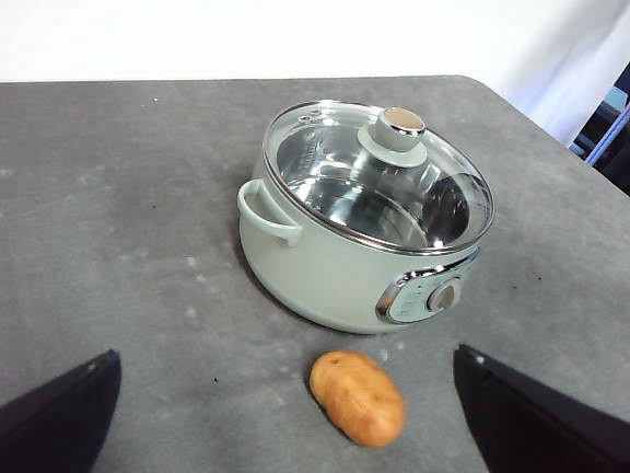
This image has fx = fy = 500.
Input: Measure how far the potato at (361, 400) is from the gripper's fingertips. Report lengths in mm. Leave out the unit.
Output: 299
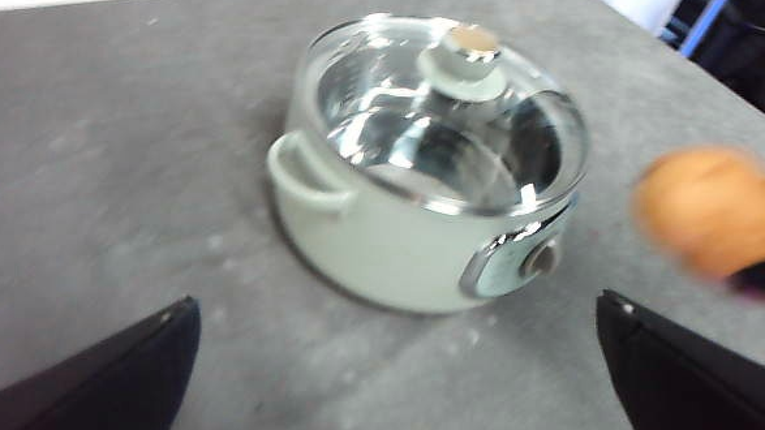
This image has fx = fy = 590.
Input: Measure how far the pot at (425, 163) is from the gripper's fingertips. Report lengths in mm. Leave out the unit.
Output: 450
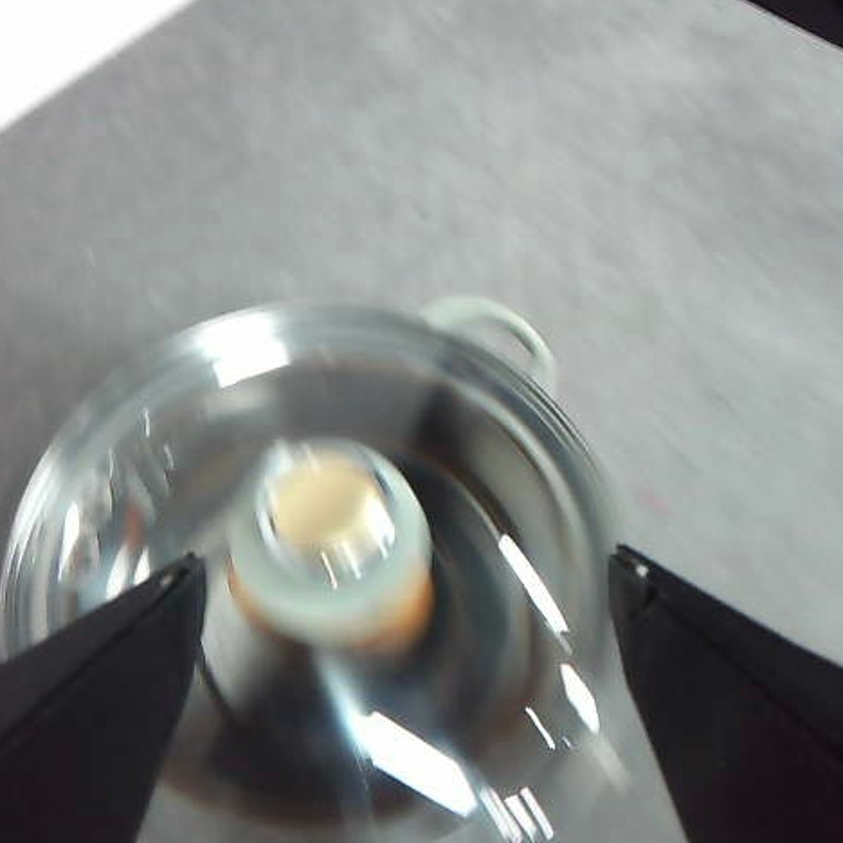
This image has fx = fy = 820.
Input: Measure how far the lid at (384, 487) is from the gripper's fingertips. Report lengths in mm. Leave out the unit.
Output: 158
